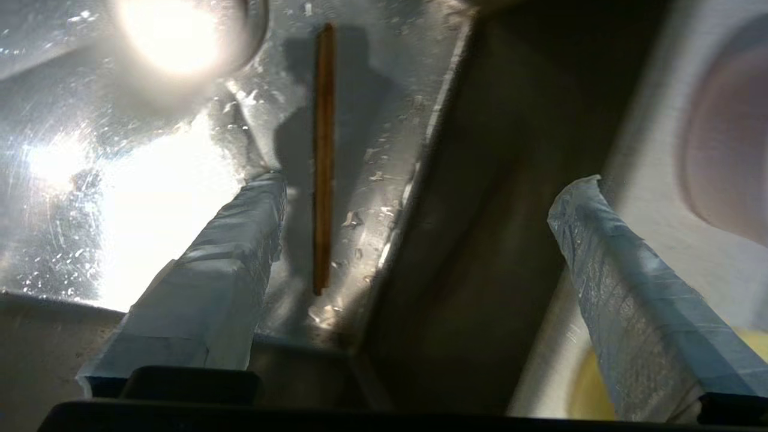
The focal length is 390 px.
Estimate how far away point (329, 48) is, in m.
0.341
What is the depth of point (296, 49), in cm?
33.6
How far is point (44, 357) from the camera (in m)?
0.271
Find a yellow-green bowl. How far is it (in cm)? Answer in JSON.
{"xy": [585, 390], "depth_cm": 21.3}
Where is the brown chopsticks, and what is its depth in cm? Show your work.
Position in the image: (324, 156)
Endpoints: (321, 293), (326, 23)
Apparent size = √((326 - 321)² + (293 - 23)²) = 270 px
Real size ≈ 24.8 cm
Distance from the camera = focal length · real size / apparent size = 390 · 24.8 / 270 = 35.8 cm
